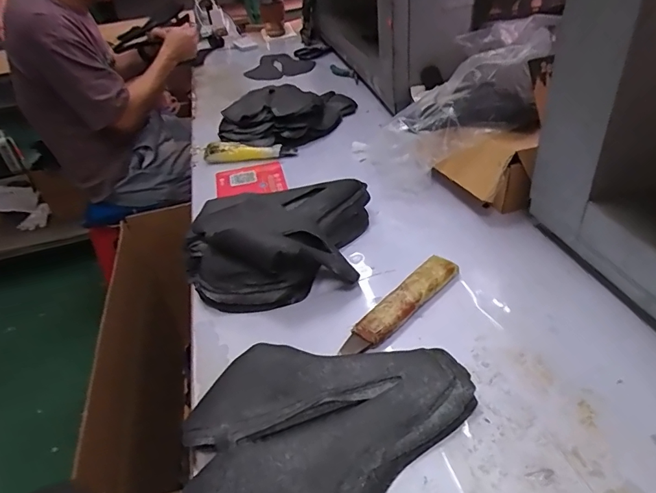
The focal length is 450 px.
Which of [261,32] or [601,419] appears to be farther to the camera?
[261,32]

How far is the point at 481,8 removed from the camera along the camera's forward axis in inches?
32.93

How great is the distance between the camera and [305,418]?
1.352 feet

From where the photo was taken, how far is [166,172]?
140.0 centimetres

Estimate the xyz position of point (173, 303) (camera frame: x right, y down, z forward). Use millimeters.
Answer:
(-410, 152, 1194)

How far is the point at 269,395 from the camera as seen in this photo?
42.0 centimetres

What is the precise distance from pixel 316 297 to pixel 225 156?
0.431 m

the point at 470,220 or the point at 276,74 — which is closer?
the point at 470,220

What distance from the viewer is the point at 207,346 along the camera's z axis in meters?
0.515

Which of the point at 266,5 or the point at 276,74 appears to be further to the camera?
the point at 266,5

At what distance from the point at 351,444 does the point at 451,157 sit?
0.465 metres

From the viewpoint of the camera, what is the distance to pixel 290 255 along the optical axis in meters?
0.543

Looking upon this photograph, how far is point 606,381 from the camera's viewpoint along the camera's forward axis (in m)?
0.425

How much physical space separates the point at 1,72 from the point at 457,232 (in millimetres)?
1708

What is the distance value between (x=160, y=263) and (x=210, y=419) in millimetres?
943

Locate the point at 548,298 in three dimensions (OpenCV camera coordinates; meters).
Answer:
(0.256, 0.060, 0.523)

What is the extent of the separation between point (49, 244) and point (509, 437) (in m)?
2.236

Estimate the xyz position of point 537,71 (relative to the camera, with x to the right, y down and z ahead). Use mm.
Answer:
(283, -236, 606)

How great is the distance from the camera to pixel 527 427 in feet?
1.299

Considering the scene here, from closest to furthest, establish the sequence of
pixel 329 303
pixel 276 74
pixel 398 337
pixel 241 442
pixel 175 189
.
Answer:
1. pixel 241 442
2. pixel 398 337
3. pixel 329 303
4. pixel 276 74
5. pixel 175 189

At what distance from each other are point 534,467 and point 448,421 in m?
0.073

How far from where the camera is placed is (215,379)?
0.462 metres

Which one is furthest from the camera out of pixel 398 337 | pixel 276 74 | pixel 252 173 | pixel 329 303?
pixel 276 74
